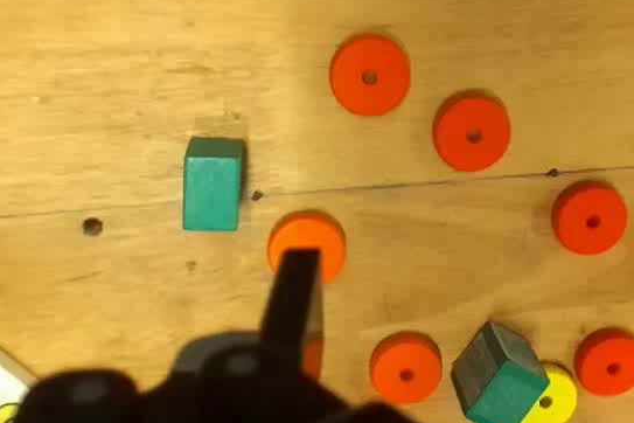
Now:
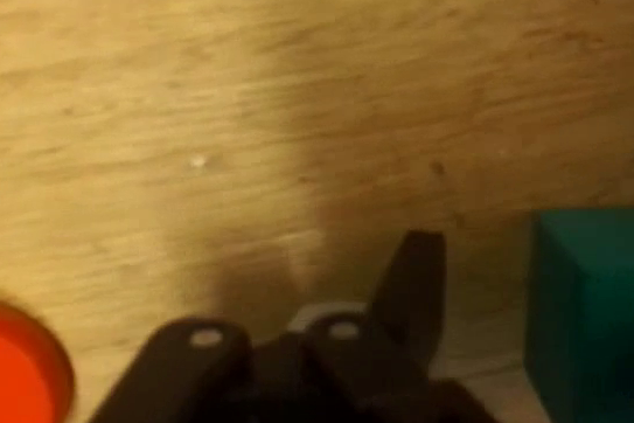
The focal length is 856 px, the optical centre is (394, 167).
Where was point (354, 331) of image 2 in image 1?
on the gripper
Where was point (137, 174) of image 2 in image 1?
[9, 101]
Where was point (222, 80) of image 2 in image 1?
[48, 67]
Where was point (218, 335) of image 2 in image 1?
on the gripper
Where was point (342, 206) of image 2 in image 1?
[96, 124]
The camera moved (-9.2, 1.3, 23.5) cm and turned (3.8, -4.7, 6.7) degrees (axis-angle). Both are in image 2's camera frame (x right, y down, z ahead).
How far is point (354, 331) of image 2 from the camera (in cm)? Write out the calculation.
Same point in image 1: it moves with the camera, so can't triangulate
Depth by eye ≈ 12.6 cm
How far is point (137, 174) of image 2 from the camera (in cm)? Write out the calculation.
Same point in image 1: (9, 101)
Lens distortion: small
With the camera's turn undone = (9, 101) rotated by (-3.8, 4.7, -6.7) degrees = (89, 199)
Shift in x = 89 - 137 = -48 px
Pixels from centre = 89 - 394 = -305 px
Depth = (focal length * move right - pixels from centre * move ahead) / shift = (856 * (-9.2) - (-305) * 23.5) / (-48) = (-7875.2 - (-7167.5)) / (-48) = -707.7 / (-48) = 14.7 cm
